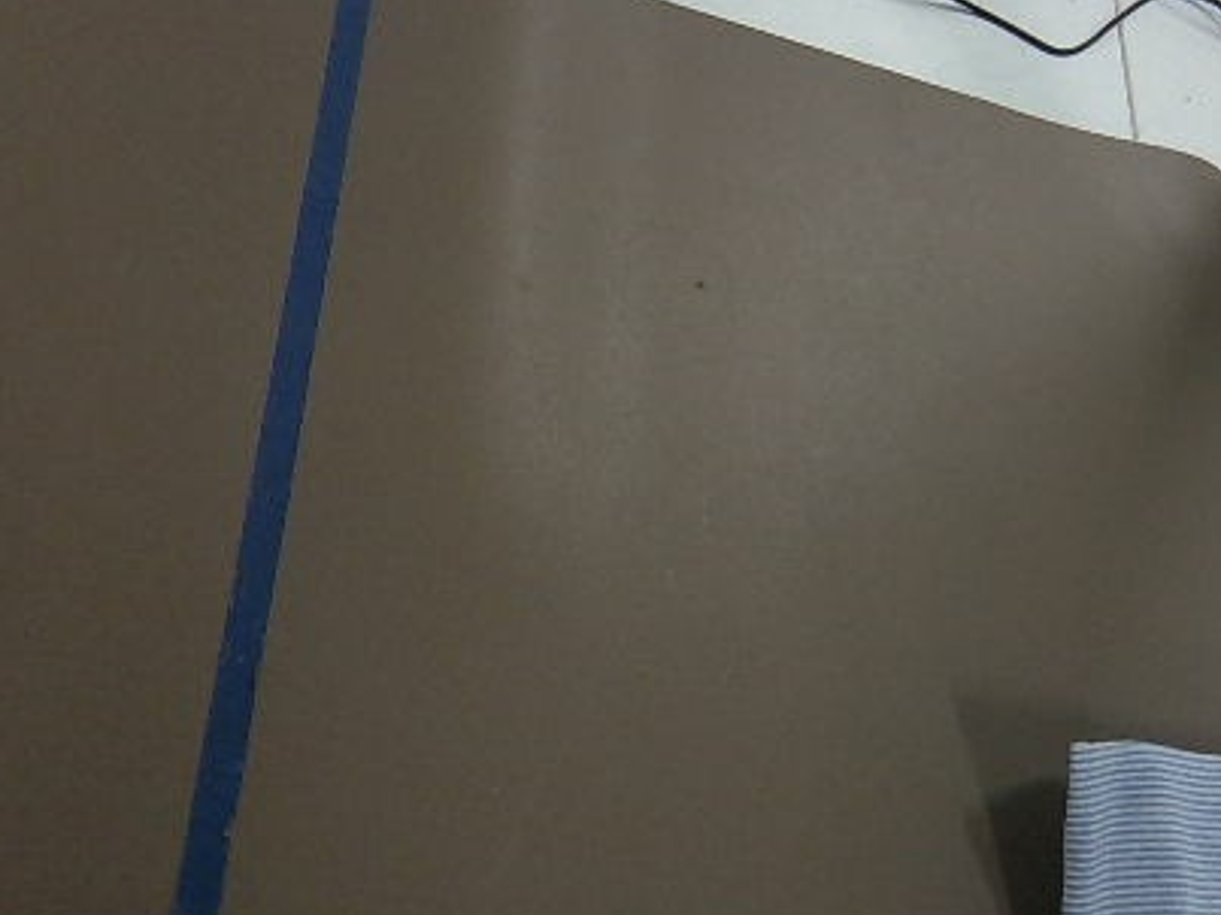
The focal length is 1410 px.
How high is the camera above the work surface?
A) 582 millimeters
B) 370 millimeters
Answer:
B
